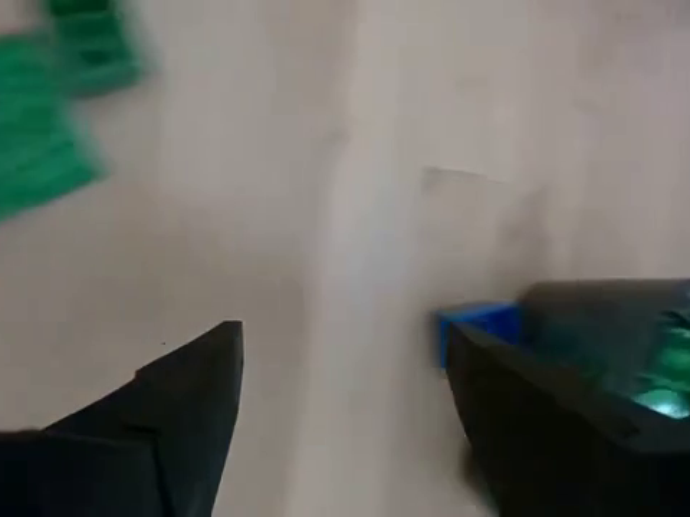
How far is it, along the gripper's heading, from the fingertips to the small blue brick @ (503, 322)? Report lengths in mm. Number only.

107

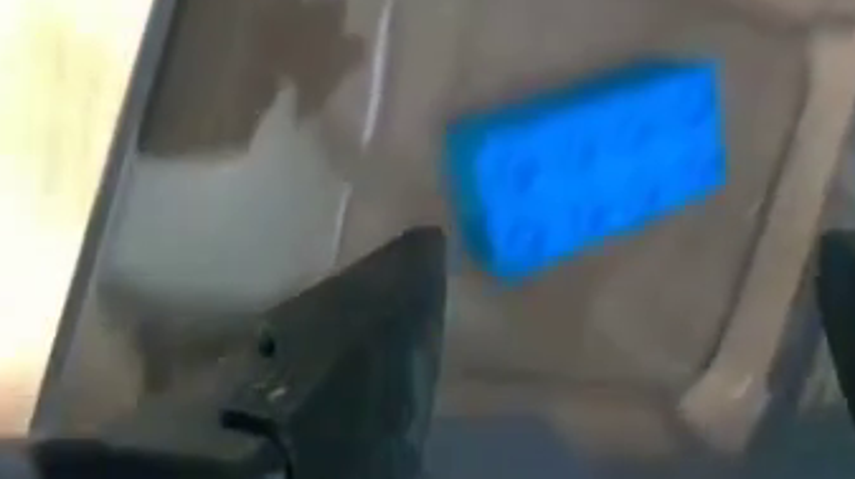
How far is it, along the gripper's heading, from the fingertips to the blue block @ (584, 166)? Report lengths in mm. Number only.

88

